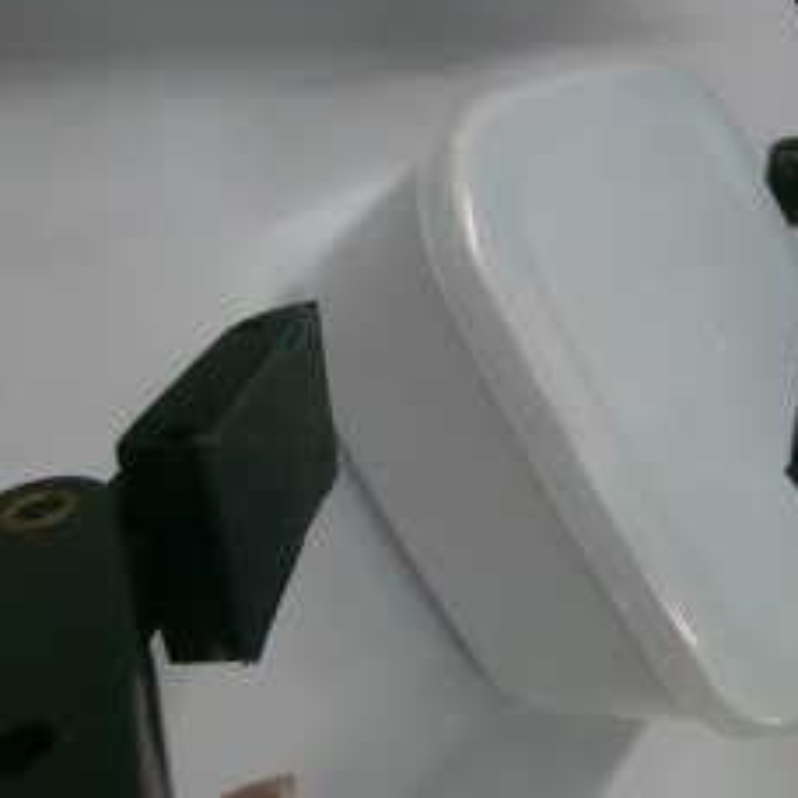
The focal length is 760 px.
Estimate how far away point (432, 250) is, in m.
0.11
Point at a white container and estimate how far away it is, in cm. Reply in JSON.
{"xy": [568, 295], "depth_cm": 12.1}
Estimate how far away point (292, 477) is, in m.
0.10
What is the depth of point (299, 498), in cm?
9.7
